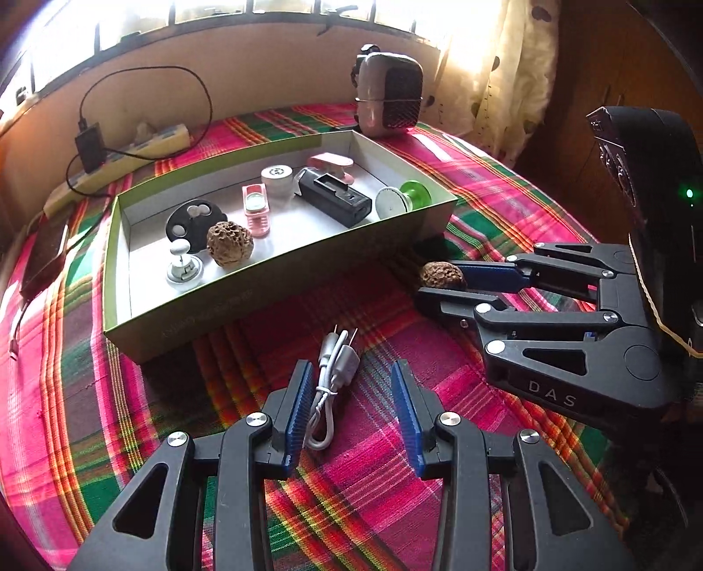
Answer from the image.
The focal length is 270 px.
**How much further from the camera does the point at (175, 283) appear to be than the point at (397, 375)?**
0.027 meters.

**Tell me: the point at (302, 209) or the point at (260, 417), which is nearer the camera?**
The point at (260, 417).

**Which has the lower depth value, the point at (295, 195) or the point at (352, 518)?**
The point at (352, 518).

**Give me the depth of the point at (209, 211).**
0.170 meters.

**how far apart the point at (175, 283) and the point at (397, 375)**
0.129 meters.

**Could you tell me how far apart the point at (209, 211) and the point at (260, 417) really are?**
0.156 meters.

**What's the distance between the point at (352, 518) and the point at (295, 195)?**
0.229 meters.

